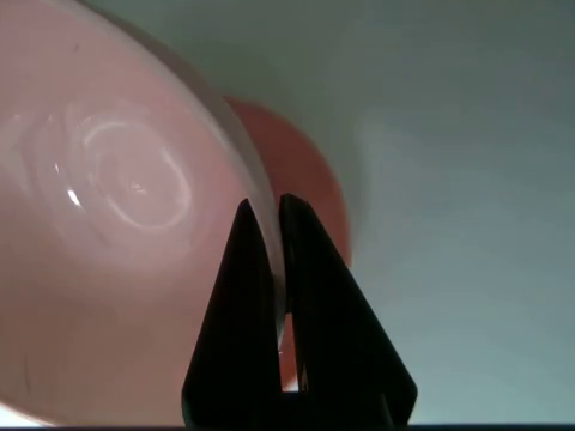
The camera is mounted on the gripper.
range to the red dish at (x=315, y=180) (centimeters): 18.5
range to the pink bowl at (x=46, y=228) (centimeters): 16.2
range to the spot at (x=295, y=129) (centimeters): 19.1
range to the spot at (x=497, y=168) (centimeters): 17.5
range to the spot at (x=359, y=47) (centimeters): 19.9
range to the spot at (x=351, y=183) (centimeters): 18.0
